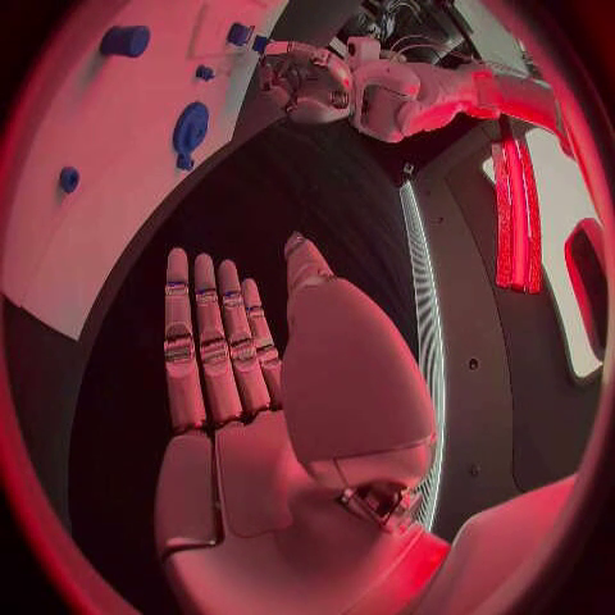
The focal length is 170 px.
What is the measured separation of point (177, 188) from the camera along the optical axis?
8.78 inches

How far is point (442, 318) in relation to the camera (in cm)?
112.2

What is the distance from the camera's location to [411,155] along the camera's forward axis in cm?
182.6

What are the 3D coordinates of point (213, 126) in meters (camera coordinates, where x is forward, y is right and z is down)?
(0.202, -0.148, -0.240)

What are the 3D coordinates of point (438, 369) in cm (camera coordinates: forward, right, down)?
(100.9, 100.8, 37.2)

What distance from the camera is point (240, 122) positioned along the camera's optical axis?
279 millimetres

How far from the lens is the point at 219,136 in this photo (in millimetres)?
241

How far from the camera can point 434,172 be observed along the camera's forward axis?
1.592 metres

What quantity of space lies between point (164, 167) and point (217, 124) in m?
0.121

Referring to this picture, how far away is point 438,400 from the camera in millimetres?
920

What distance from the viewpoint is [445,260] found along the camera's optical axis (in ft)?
4.044

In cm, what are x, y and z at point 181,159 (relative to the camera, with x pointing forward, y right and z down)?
(17.3, -17.1, -16.7)

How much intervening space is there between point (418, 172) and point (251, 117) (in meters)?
2.651

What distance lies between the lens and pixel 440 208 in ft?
4.652

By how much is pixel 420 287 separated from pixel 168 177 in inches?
64.91
